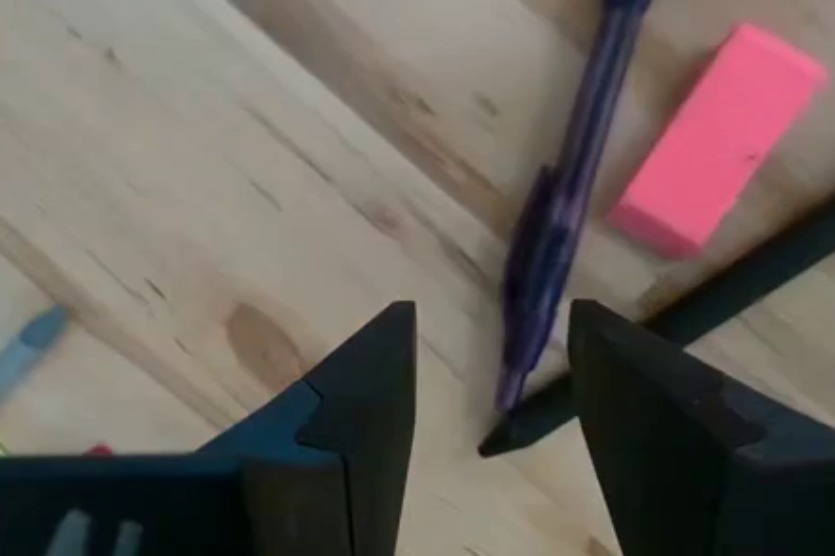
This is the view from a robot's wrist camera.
Q1. Looking at a transparency of this image from the side where it reads correctly, is the pink eraser to the right or left?
1. left
2. right
A1. 2. right

Q2. Which side of the image has the pink eraser in it, left or right?
1. right
2. left
A2. 1. right

